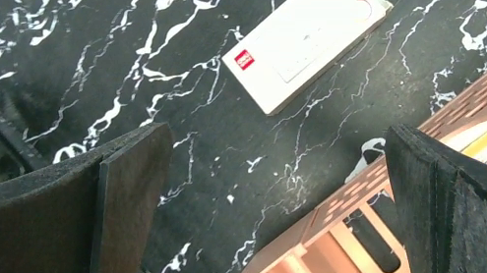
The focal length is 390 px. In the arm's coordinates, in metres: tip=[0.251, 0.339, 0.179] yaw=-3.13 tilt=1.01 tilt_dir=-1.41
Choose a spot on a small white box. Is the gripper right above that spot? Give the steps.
Small white box: at (322, 20)
Going straight down, the gripper lands at: (325, 129)
Gap right in the image: about 0.003 m
Gap up in the image: about 0.077 m
Image right, in the arm's axes = (cos(yaw), sin(yaw)) = (cos(-3.13), sin(-3.13)) = (-1.000, -0.012)
Image up, in the arm's axes = (-sin(yaw), cos(yaw)) = (0.012, -1.000)
Move = gap right * image right + gap up * image up = 0.003 * (-1.000, -0.012) + 0.077 * (0.012, -1.000) = (-0.002, -0.077) m
New position = tip + move = (0.251, 0.339) + (-0.002, -0.077) = (0.249, 0.262) m
Length of the move = sqrt((-0.002)^2 + (-0.077)^2) = 0.077 m
Lined up (within 0.02 m)? 0.077 >= 0.02, so no
